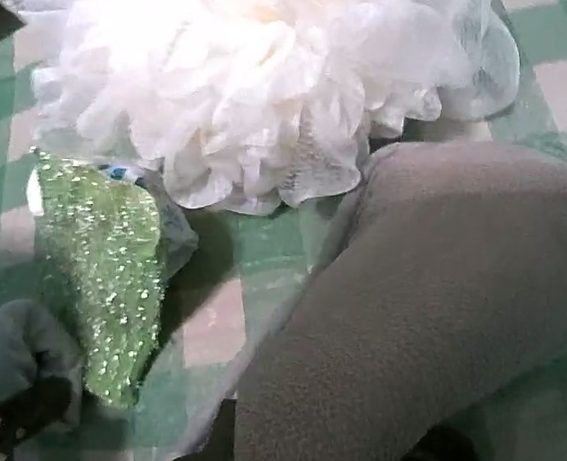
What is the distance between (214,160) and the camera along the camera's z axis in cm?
16.6

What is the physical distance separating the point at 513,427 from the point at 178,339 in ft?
0.472

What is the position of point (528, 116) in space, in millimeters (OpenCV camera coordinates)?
(105, -52, 198)

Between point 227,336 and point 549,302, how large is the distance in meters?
0.141

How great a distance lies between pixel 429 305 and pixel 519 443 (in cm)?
9.9

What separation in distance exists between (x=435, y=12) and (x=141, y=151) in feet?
0.349

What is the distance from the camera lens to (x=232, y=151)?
0.157 m

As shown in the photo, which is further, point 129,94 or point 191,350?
point 191,350

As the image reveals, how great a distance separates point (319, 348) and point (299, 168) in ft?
0.276

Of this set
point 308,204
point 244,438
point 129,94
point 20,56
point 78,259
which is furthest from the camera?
point 20,56

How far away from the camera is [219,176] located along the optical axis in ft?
0.580

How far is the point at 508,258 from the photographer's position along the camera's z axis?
10.1 centimetres

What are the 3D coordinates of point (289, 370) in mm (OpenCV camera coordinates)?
(1, 26, 93)

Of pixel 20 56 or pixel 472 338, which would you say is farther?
pixel 20 56

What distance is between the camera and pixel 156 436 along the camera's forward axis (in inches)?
7.97

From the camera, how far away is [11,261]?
0.847ft

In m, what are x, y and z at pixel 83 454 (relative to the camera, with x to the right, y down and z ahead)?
(-0.097, 0.103, 0.209)

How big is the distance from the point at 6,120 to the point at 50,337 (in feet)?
0.563

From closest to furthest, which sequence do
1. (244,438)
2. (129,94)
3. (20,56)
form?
(244,438), (129,94), (20,56)

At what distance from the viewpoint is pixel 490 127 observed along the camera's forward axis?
0.666 feet

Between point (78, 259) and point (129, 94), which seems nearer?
point (129, 94)

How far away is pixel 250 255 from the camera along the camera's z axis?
0.722 feet

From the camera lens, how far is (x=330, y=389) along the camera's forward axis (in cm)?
8.8
